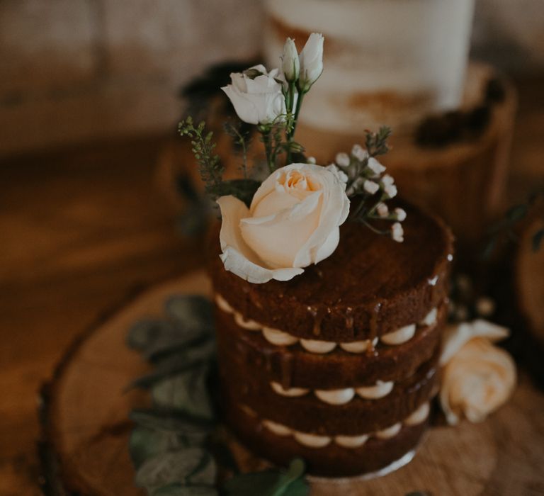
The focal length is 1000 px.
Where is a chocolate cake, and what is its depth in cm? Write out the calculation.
Location: (336, 350)
Edges: (251, 448), (445, 227)
Size in pixels = sqrt((445 - 251)**2 + (448 - 227)**2) = 294 px
Actual size ~ 16.0 cm
Depth = focal length * actual size / size in pixels = 1000 * 16.0 / 294 = 54.4 cm
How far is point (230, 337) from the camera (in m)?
0.56
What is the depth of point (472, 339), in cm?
63.7
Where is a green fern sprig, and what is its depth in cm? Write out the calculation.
Location: (204, 154)
Edges: (188, 117), (217, 188)
Size in pixels = sqrt((217 - 188)**2 + (188 - 117)**2) = 77 px
Actual size ~ 4.0 cm
Depth = focal length * actual size / size in pixels = 1000 * 4.0 / 77 = 51.9 cm
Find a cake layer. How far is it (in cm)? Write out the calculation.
Location: (350, 283)
Edges: (233, 307), (448, 264)
Size in pixels = sqrt((448 - 233)**2 + (307 - 264)**2) = 219 px
Actual size ~ 11.6 cm
Depth = focal length * actual size / size in pixels = 1000 * 11.6 / 219 = 53.0 cm
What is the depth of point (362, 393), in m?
0.55
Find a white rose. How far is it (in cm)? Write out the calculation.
Location: (284, 223)
Edges: (224, 266), (342, 182)
Size in pixels = sqrt((342 - 224)**2 + (266 - 182)**2) = 145 px
Actual size ~ 7.3 cm
Depth = focal length * actual size / size in pixels = 1000 * 7.3 / 145 = 50.3 cm
